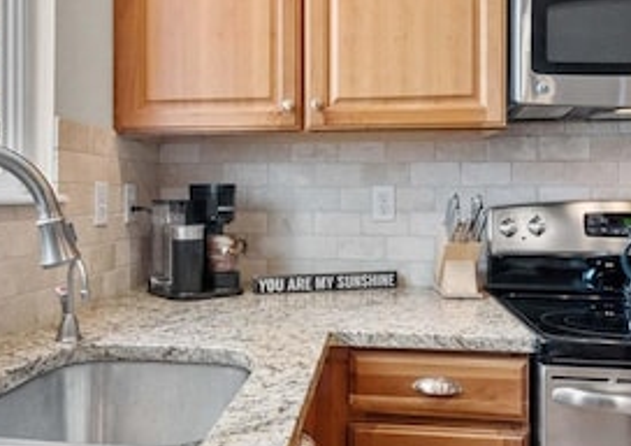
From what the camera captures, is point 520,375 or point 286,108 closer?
point 520,375

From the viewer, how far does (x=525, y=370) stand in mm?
1453

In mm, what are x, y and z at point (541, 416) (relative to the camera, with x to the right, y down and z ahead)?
(462, 396, 1407)

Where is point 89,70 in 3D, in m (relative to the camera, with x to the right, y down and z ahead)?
(-0.60, -0.40, 1.79)

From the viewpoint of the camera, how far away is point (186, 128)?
1.90m

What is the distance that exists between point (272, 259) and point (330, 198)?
10.6 inches

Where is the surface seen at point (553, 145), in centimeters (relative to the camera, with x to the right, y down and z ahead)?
(71, -23, 206)

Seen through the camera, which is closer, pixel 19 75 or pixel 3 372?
pixel 3 372

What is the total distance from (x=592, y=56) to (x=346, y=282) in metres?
0.91

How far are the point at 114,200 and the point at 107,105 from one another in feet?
0.88

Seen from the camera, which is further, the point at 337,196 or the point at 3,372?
the point at 337,196

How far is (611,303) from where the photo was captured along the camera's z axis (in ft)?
6.14

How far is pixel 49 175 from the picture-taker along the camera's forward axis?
1617 millimetres

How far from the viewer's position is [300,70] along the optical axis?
1.85 metres

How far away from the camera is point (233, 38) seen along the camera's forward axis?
1.87m

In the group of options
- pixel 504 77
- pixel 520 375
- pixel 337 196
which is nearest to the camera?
pixel 520 375

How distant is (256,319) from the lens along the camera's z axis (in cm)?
162

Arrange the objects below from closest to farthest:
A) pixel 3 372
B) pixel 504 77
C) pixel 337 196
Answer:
pixel 3 372, pixel 504 77, pixel 337 196

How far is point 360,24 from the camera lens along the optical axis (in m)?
1.81

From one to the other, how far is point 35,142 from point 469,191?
1241 mm

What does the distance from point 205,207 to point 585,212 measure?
3.64ft

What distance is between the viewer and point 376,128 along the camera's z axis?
6.00ft

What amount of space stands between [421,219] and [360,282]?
27 cm
